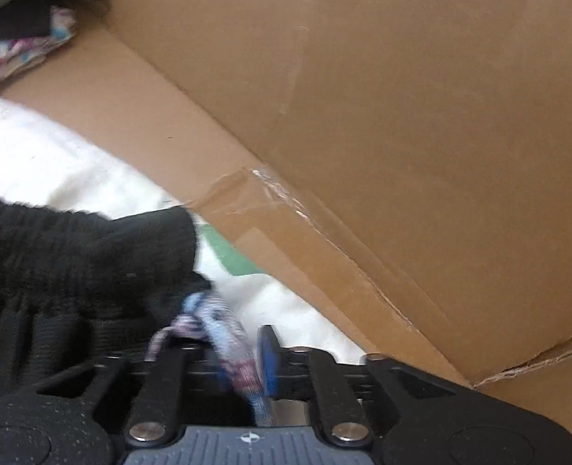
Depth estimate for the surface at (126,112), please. 24 centimetres
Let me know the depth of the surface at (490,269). 13 centimetres
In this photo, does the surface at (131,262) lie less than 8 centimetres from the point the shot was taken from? no
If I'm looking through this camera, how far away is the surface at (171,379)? 7 centimetres
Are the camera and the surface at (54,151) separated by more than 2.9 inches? yes
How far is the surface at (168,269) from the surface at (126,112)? 18 centimetres
